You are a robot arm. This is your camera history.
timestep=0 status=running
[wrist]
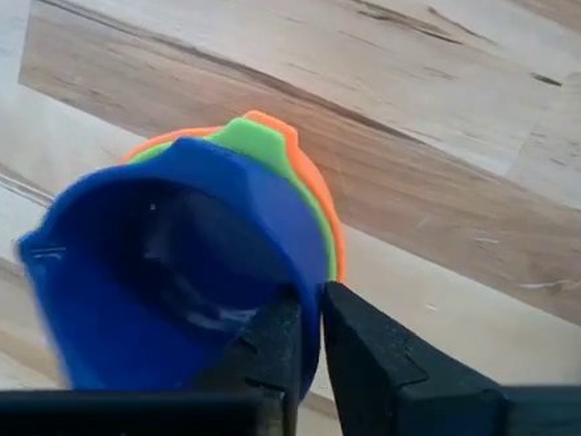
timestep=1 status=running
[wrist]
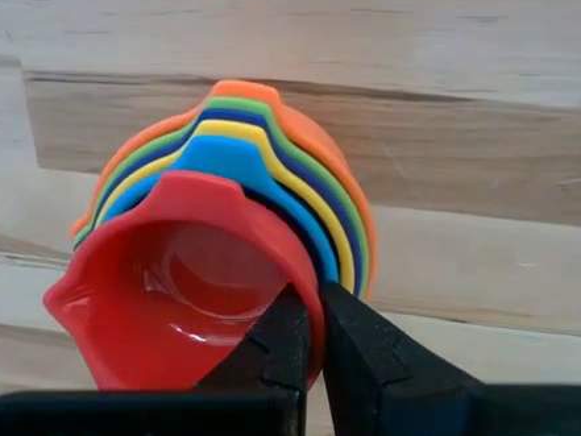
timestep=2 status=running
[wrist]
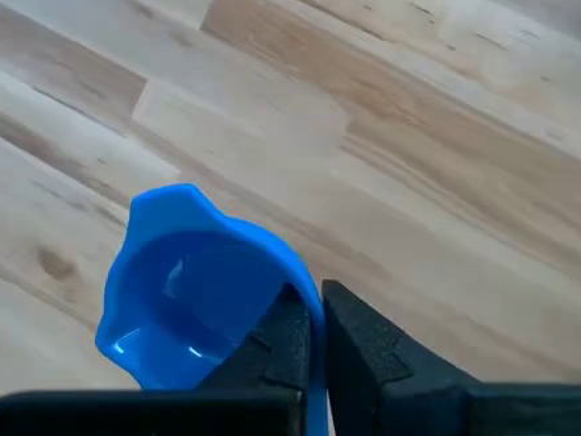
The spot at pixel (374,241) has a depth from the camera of 28.0 cm.
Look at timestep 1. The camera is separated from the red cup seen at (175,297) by 12.8 cm.
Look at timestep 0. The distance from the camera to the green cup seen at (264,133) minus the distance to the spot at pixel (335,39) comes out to -3.7 cm.
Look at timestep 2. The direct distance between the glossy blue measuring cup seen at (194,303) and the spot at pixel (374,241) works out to 17.6 cm.
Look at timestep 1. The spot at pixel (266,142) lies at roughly 10.1 cm from the camera.
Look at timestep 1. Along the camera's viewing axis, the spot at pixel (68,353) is 22.0 cm out.
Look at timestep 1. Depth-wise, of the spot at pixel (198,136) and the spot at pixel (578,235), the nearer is the spot at pixel (198,136).
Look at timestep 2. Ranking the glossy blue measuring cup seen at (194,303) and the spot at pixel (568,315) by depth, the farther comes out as the spot at pixel (568,315).
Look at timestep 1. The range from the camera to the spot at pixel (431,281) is 18.8 cm.
